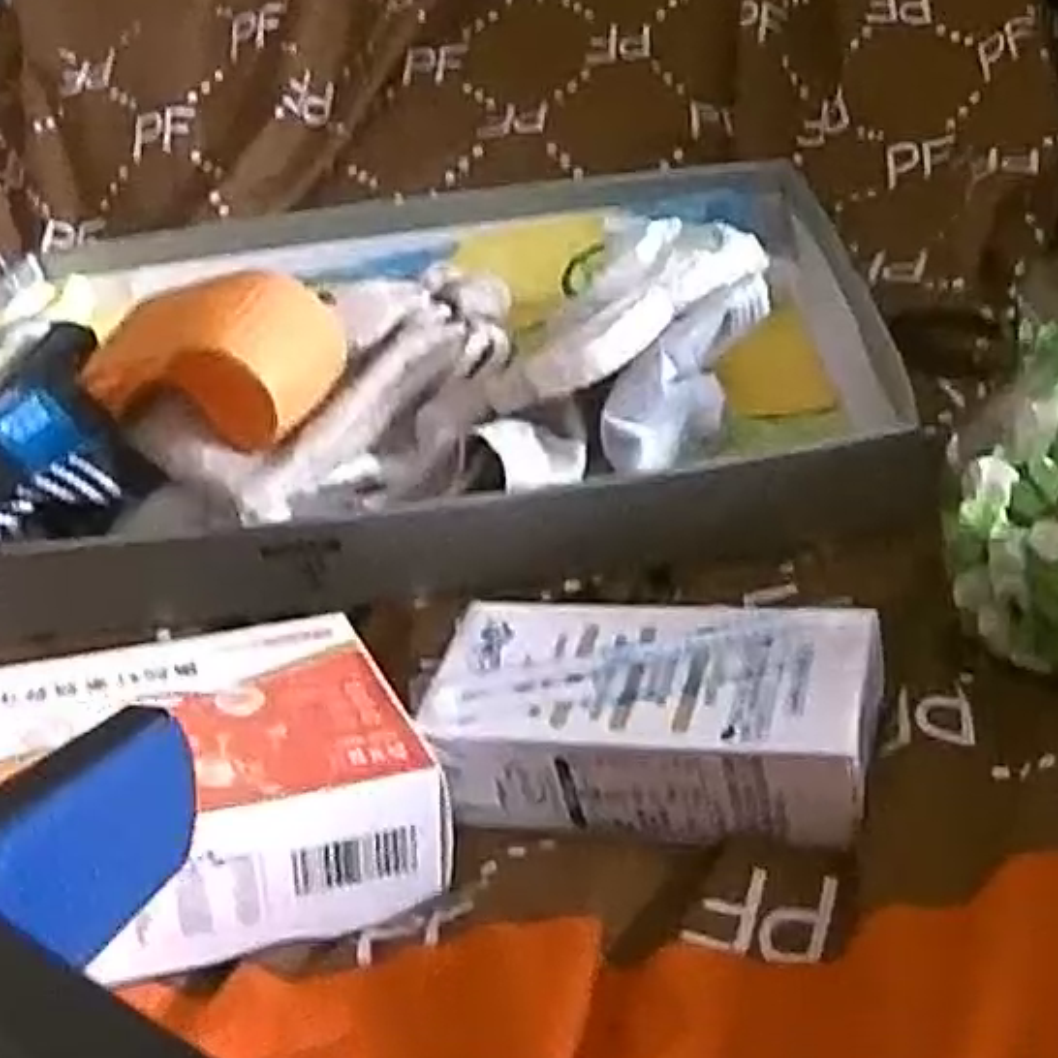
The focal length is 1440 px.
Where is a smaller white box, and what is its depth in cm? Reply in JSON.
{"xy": [684, 727], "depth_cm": 33.9}
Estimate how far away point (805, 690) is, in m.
0.342
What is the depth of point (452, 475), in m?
0.422
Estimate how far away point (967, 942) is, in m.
0.281
